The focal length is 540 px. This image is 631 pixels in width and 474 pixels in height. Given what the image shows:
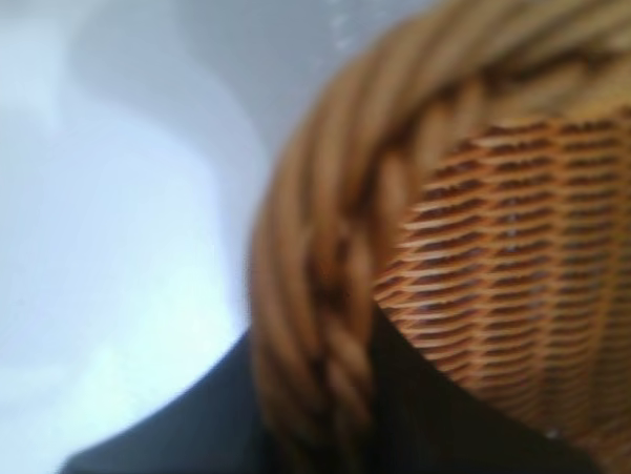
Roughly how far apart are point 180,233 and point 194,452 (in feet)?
0.345

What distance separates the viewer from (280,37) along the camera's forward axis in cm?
14.5

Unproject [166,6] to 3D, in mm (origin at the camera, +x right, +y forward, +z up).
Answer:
(-37, 136, 58)

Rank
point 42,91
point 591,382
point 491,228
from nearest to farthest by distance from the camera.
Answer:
point 42,91
point 491,228
point 591,382

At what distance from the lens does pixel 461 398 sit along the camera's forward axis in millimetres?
76

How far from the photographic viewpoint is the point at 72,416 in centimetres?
17.5

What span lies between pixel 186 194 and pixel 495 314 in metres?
0.100

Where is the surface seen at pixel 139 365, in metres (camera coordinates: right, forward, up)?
(-0.055, 0.173, -0.040)

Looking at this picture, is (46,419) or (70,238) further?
(46,419)

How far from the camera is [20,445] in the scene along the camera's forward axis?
0.176 meters

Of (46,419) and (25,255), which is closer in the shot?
(25,255)

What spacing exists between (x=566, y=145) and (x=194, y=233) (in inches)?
4.39

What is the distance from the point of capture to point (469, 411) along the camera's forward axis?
72 millimetres

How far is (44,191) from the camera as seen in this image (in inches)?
5.78

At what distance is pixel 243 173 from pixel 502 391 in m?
0.111

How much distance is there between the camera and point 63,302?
0.523 feet

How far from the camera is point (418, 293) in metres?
0.162

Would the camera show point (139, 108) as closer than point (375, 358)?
No

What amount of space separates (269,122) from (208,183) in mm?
25

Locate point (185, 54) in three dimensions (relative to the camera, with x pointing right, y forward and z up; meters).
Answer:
(-0.034, 0.141, 0.048)

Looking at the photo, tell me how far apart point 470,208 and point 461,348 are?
46 millimetres

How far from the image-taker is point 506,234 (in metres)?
0.160

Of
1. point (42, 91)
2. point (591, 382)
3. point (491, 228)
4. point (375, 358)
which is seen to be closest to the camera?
point (375, 358)
